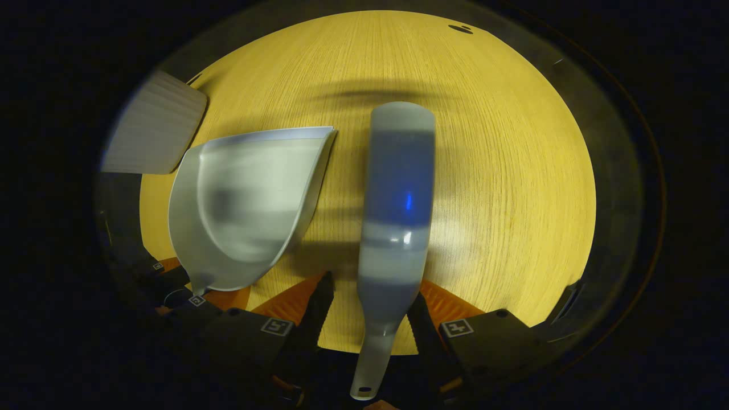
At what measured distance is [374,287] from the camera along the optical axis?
0.346ft

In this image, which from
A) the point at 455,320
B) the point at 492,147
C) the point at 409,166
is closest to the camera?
the point at 455,320

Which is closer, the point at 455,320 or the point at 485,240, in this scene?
the point at 455,320

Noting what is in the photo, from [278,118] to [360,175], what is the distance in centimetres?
11.5

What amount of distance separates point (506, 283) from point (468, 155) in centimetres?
15.3

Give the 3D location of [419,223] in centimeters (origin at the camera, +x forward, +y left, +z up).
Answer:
(10.2, -3.1, -0.9)

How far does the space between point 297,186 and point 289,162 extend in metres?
0.027

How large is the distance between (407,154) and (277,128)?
0.138 metres

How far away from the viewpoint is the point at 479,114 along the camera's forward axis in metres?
0.134

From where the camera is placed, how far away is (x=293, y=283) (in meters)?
0.155

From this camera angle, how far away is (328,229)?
0.490 ft

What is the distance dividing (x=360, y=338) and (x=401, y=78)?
12.52 inches

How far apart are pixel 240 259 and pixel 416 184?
188 mm

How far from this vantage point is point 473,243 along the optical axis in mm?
137

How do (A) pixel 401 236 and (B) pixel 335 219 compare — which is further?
(B) pixel 335 219

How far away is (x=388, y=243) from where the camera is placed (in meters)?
0.102

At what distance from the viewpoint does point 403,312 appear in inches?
4.14

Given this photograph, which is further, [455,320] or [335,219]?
[335,219]

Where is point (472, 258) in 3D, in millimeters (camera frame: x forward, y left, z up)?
(138, -96, -50)

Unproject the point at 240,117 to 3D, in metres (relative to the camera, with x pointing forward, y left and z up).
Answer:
(0.157, 0.154, 0.128)

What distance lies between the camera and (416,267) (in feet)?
0.340

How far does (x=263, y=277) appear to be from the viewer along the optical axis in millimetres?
157

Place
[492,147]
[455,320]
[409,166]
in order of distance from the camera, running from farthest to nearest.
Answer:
[492,147] → [409,166] → [455,320]
